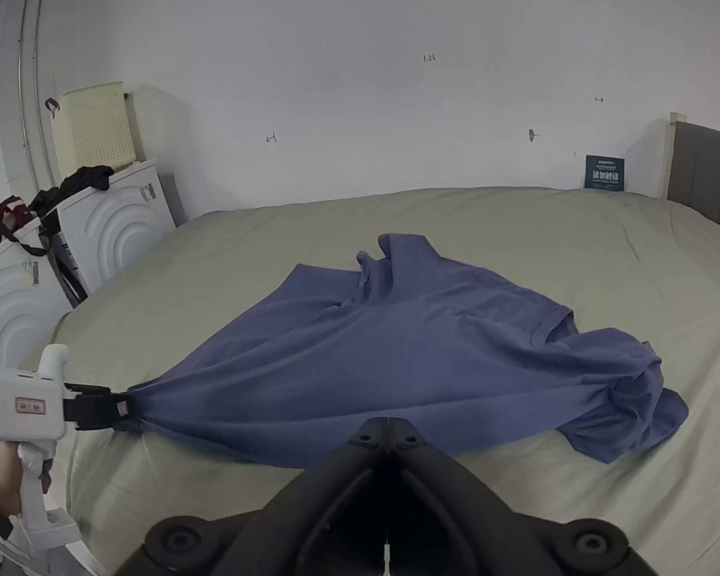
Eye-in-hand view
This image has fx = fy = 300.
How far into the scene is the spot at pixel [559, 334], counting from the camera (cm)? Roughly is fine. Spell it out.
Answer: Thirty-one centimetres
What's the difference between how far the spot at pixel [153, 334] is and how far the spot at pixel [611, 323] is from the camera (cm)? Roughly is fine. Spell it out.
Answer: Eighteen centimetres
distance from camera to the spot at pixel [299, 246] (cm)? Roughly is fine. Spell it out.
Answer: Sixty-nine centimetres
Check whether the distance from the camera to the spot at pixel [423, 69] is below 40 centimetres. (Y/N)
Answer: N
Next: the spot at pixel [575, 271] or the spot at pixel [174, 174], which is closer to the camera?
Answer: The spot at pixel [575, 271]
